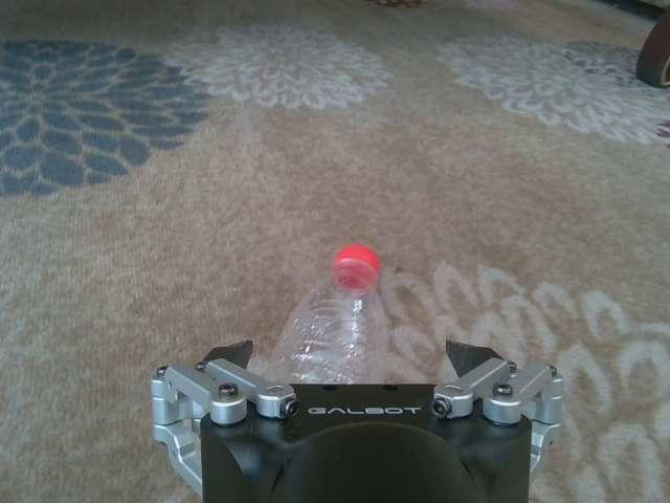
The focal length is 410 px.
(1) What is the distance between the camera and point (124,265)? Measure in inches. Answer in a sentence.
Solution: The depth is 12.1 inches.
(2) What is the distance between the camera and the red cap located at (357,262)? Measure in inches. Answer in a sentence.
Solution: The depth is 10.9 inches.
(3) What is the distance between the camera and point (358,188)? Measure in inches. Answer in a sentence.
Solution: The depth is 16.4 inches.
